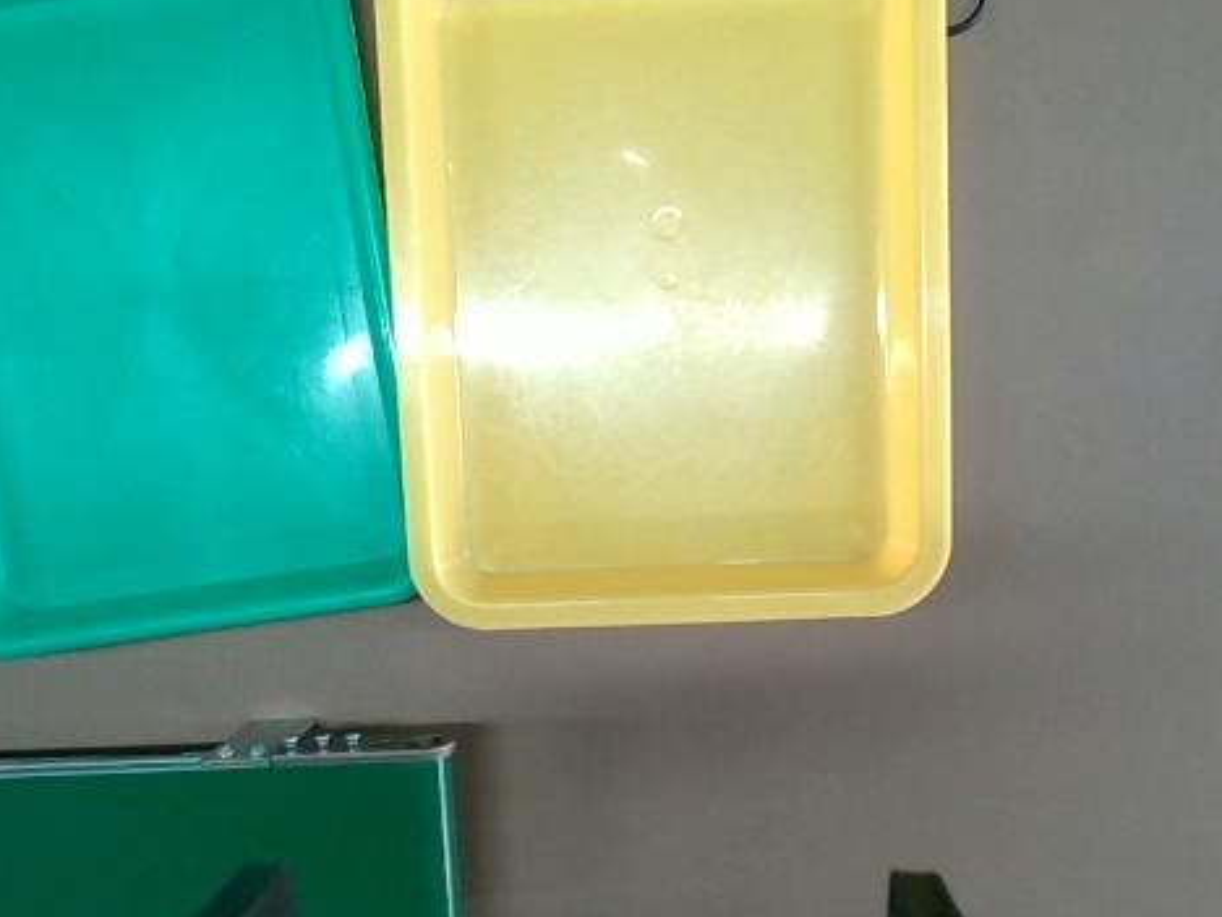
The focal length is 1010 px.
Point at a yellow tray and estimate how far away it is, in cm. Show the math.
Pixel: (664, 118)
Edge pixels: (391, 275), (947, 256)
Size in the image = √((947 − 391)² + (275 − 256)²) = 556 px
Real size ≈ 26.5 cm
Depth = focal length × real size / size in the image = 1010 × 26.5 / 556 = 48.1 cm
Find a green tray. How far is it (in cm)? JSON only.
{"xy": [100, 129], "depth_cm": 49.8}
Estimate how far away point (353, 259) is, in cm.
50.3
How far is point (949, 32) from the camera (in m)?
0.495
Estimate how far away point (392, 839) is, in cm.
46.7
